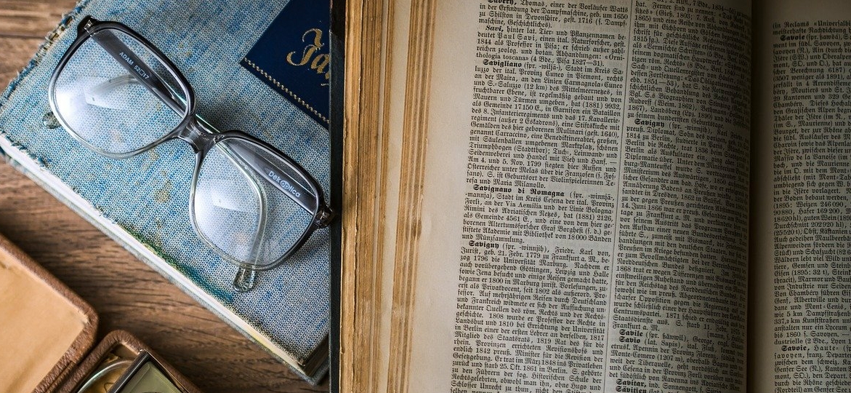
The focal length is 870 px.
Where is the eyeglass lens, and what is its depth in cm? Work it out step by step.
Location: (115, 94)
Edge pixels: (70, 58), (163, 135)
Size in pixels = √((163 - 70)² + (135 - 58)²) = 121 px
Physical size ≈ 5.4 cm
Depth = focal length × physical size / size in pixels = 870 × 5.4 / 121 = 38.8 cm
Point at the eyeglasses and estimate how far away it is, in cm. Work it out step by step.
Location: (163, 110)
Edge pixels: (68, 49), (303, 244)
Size in pixels = √((303 - 68)² + (244 - 49)²) = 305 px
Physical size ≈ 13.6 cm
Depth = focal length × physical size / size in pixels = 870 × 13.6 / 305 = 38.8 cm
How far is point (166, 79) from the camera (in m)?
0.39
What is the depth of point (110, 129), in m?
0.39
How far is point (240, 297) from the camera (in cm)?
38.0
